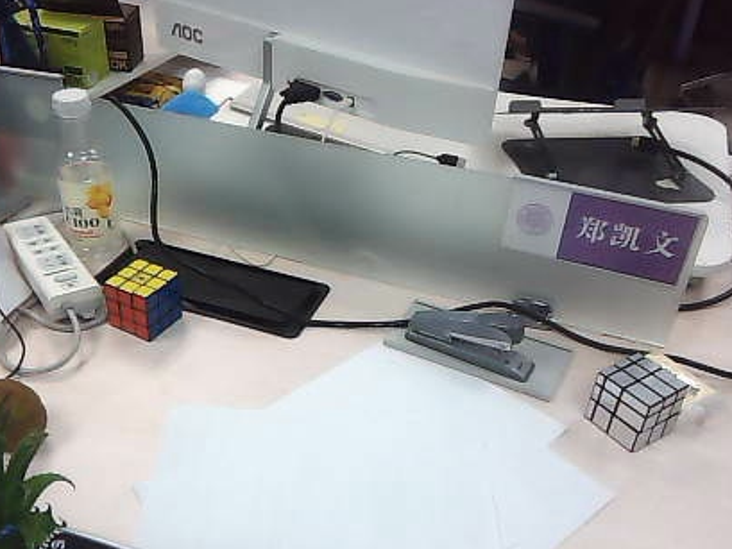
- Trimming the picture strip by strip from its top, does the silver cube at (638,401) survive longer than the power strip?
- Yes.
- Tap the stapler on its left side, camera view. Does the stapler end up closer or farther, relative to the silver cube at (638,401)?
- Closer.
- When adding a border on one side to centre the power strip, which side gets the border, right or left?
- Left.
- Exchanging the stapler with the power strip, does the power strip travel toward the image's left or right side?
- Right.
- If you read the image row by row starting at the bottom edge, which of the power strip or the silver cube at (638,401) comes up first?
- The silver cube.
